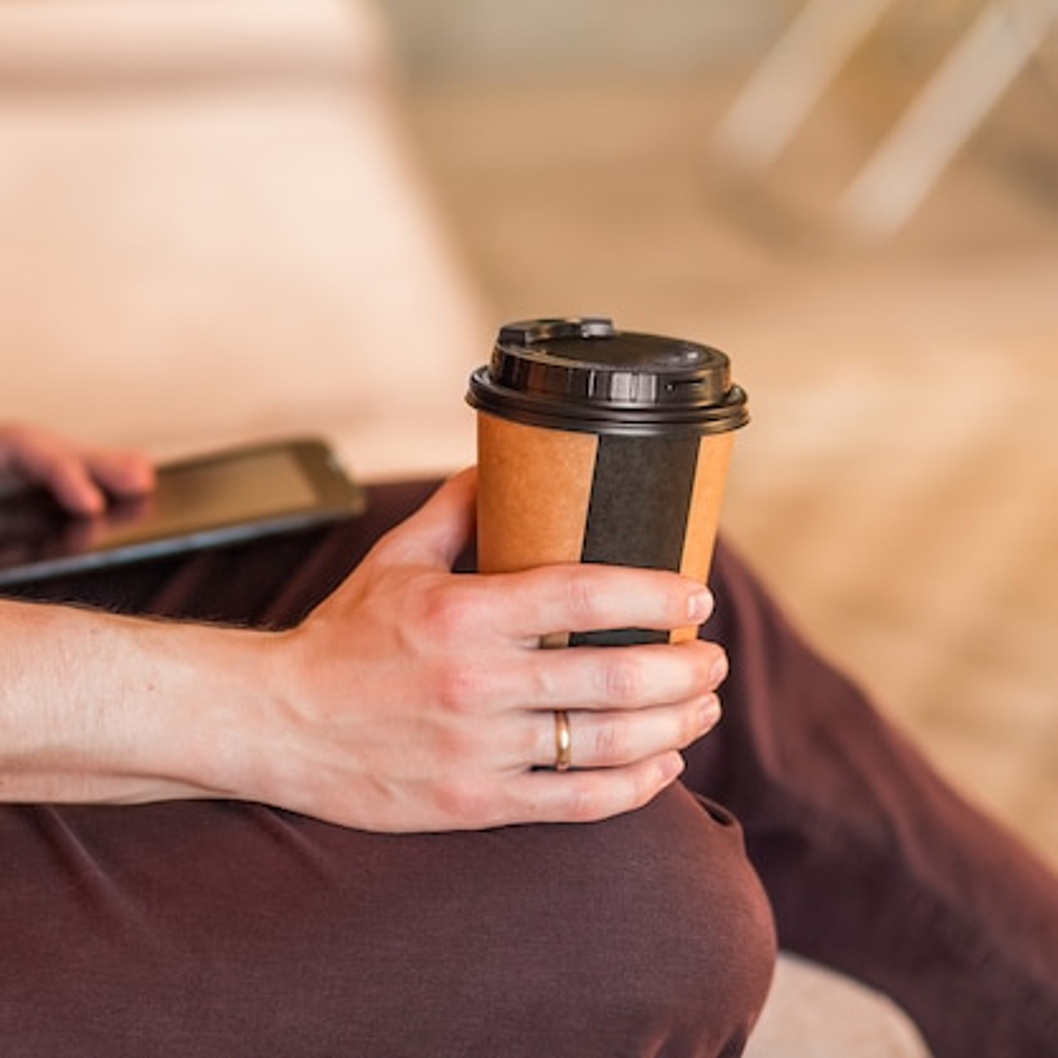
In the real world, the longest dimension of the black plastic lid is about 87 mm.
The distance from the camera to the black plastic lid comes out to 946 mm.
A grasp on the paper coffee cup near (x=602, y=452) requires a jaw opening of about 89 mm.
